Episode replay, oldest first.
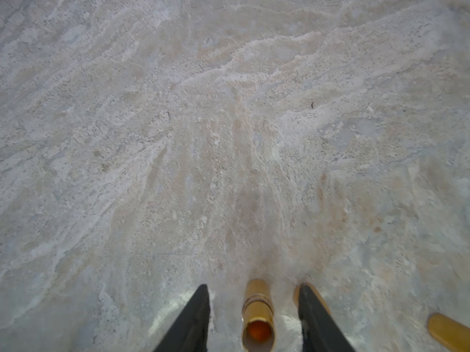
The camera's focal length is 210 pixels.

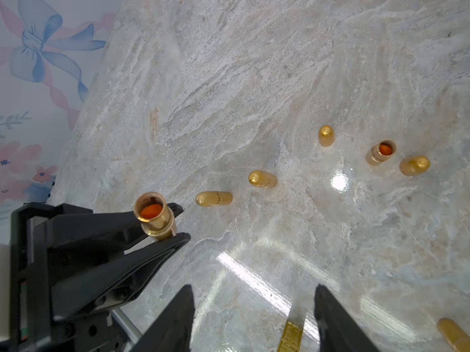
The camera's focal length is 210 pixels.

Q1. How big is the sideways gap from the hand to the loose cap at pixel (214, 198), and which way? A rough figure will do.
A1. 6cm left or so.

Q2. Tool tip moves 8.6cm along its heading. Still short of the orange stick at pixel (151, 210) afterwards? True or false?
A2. False.

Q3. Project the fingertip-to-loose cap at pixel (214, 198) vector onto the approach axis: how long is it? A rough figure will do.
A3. Looks like 16cm.

